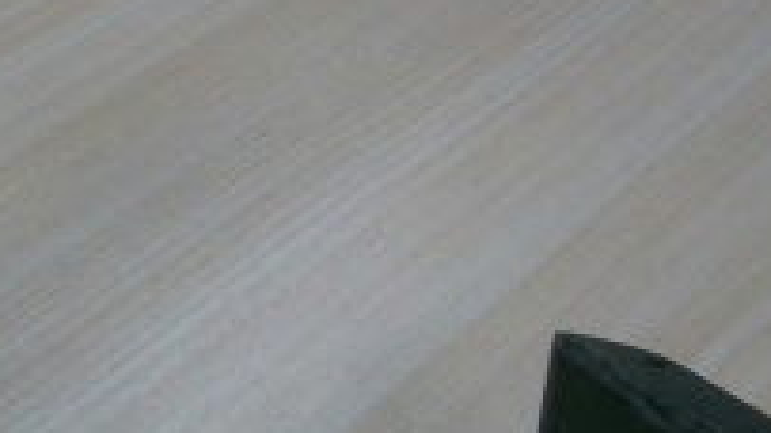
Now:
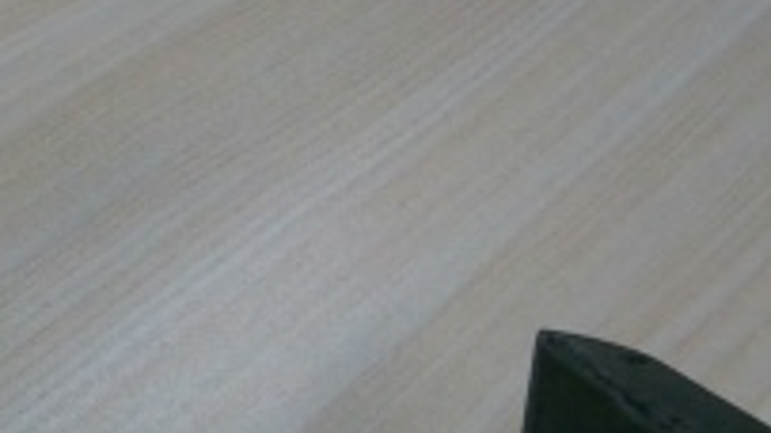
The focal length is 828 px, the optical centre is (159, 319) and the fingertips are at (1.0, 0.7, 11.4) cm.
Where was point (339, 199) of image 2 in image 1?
[412, 176]
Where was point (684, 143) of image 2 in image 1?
out of view
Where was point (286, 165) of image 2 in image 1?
[358, 142]
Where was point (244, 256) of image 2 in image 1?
[316, 233]
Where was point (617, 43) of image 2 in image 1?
[703, 19]
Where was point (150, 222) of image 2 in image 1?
[219, 198]
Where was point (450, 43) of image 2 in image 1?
[527, 20]
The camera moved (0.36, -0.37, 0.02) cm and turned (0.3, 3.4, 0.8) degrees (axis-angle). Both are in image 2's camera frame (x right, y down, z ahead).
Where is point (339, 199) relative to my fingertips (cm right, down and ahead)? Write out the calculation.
In image 1: (412, 176)
Lens distortion: small
Without the rotation = (412, 176) rotated by (-0.3, -3.4, -0.8) degrees = (357, 180)
Shift in y = 180 − 199 = -19 px
Pixels from centre = 180 − 319 = -139 px
Depth = (focal length × move down − pixels from centre × move ahead) / shift = (828 × (-0.37) − (-139) × 0.02) / (-19) = (-306.36 − (-2.78)) / (-19) = -303.58 / (-19) = 16.0 cm
Right of the camera = (x − centre x) × depth / focal length = (339 − 159) × 16.0 / 828 = 3.5 cm
Down from the camera = (y − centre y) × depth / focal length = (199 − 319) × 16.0 / 828 = -2.3 cm
Offset = (right, down, depth) − fingertips = (3.5, -2.3, 16.0) − (1.0, 0.7, 11.4) = (2.5, -3.0, 4.6) cm
Would closing now pinch that exact spot? no
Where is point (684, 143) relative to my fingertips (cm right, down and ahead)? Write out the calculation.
In image 1: out of view, so can't triangulate
Estimated depth ≈ 17.3 cm
Right of the camera = (x − centre x) × depth / focal length = (684 − 159) × 17.3 / 828 = 11.0 cm
Down from the camera = (y − centre y) × depth / focal length = (143 − 319) × 17.3 / 828 = -3.7 cm
Offset = (right, down, depth) − fingertips = (11.0, -3.7, 17.3) − (1.0, 0.7, 11.4) = (10.0, -4.4, 5.9) cm
Would closing now pinch that exact spot? no
